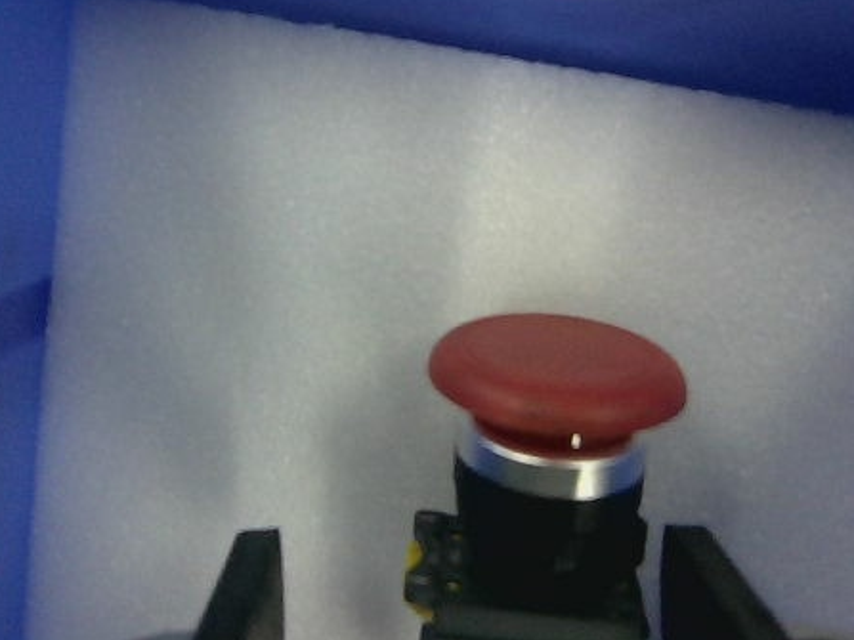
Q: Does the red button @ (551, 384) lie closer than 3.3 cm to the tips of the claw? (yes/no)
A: No.
